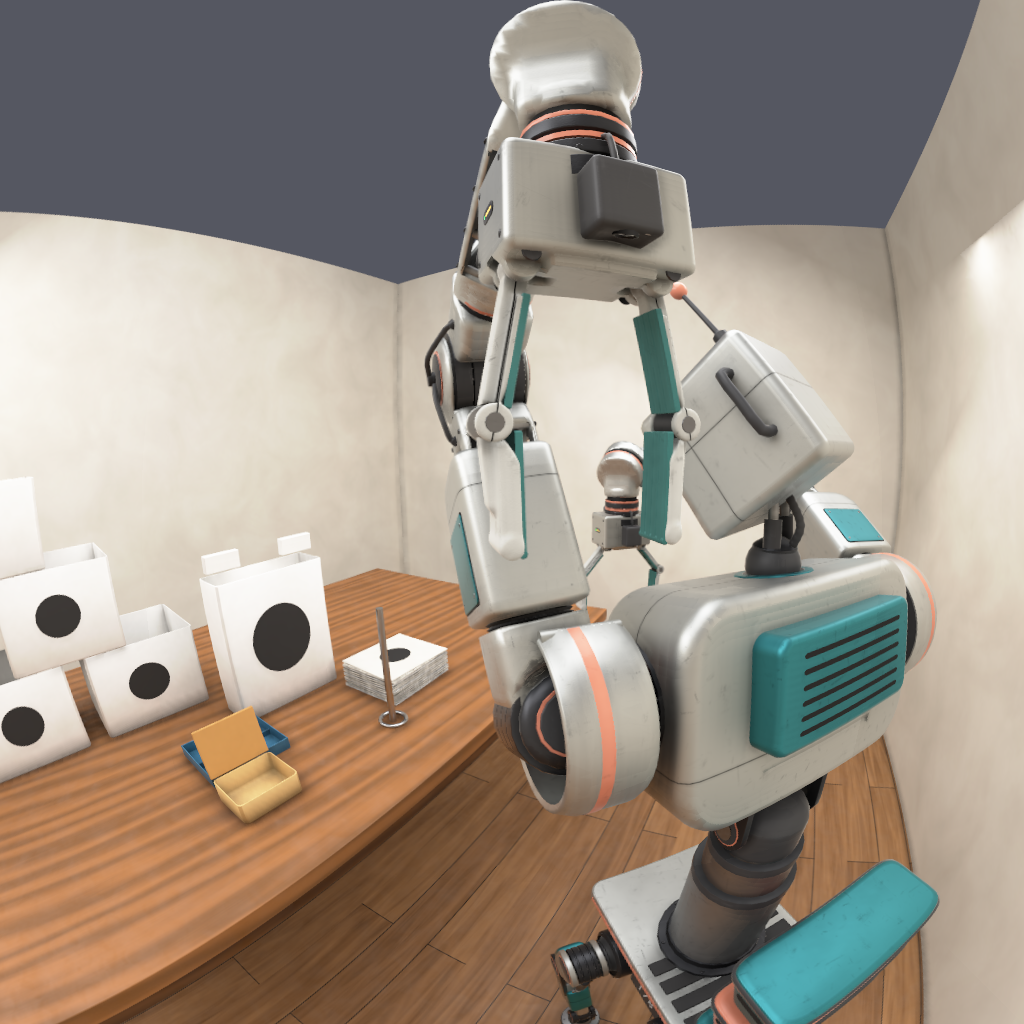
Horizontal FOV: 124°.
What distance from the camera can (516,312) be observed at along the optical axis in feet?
0.640

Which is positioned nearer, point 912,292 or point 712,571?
point 912,292

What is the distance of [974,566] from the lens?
1.033m

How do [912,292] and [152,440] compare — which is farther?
[152,440]

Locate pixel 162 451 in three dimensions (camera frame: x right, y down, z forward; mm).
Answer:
(-1799, -311, 1951)

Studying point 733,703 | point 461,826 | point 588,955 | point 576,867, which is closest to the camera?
point 733,703

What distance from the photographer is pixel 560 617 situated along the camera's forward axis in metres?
0.415

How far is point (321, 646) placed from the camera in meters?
1.104

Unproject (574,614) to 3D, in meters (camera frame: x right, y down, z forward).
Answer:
(0.057, 0.093, 0.419)

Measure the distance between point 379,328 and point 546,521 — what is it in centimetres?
329.8

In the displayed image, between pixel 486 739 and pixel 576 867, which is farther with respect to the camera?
pixel 576 867

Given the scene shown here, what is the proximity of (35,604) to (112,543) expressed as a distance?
1.507m

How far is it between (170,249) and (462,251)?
8.433 feet

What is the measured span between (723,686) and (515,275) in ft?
1.202

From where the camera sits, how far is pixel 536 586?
0.407 meters

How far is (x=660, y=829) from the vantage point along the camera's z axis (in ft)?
4.515

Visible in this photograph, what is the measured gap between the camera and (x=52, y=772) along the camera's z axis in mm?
546

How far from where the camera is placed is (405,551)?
12.088ft

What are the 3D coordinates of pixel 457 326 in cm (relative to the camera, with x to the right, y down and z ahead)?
(-5.1, -17.2, 41.3)

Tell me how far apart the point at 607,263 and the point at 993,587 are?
1624 millimetres

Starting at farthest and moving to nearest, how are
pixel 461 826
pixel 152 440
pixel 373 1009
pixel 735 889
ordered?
pixel 152 440 > pixel 461 826 > pixel 373 1009 > pixel 735 889

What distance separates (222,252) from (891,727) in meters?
4.263

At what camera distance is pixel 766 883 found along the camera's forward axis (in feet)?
1.378
